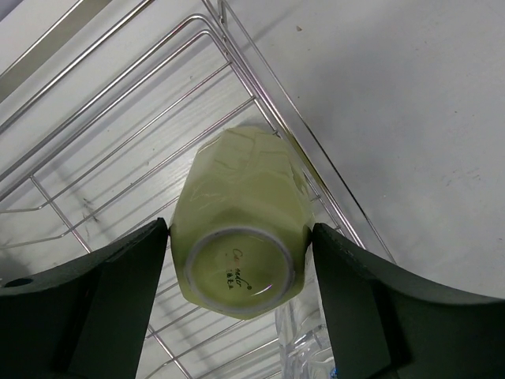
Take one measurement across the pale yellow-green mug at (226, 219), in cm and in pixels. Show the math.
Physical span ≈ 6.0 cm
Edge pixels: (174, 211), (309, 232)
Span in pixels = √((309 − 174)² + (232 − 211)²) = 137 px
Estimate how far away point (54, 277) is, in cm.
8.0
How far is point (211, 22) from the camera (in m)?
0.241
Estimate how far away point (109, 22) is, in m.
0.249
